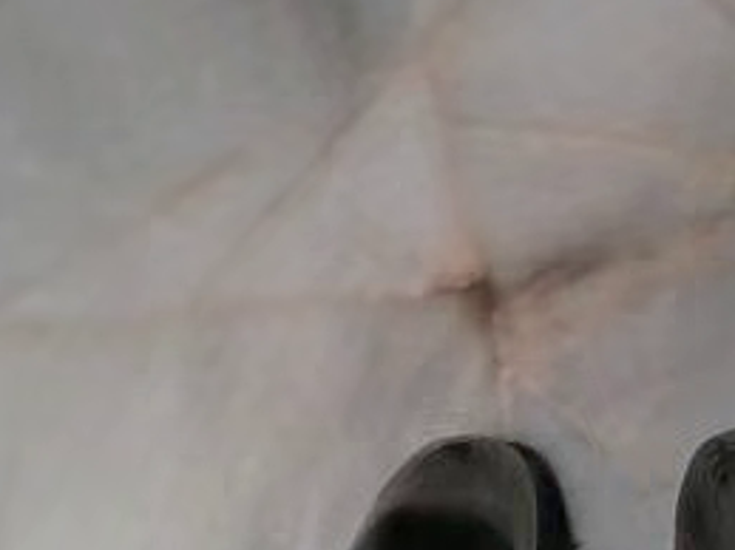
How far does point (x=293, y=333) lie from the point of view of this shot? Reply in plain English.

The camera's distance to point (x=293, y=333) comes out to 26.6in.

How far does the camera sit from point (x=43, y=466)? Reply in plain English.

Relative to the camera, point (x=43, y=466) sits at a depth of 27.1in.

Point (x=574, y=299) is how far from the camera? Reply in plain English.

The z-distance from the camera to point (x=574, y=299) is 25.8in.

